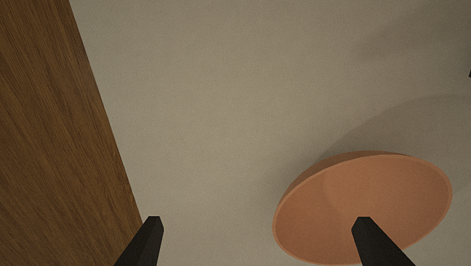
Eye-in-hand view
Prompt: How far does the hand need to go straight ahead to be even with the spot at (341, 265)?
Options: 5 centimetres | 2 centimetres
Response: 5 centimetres

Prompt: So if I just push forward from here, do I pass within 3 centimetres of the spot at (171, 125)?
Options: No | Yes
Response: No

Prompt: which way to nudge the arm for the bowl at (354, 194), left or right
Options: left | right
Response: right

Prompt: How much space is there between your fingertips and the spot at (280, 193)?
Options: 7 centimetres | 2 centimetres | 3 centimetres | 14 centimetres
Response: 14 centimetres

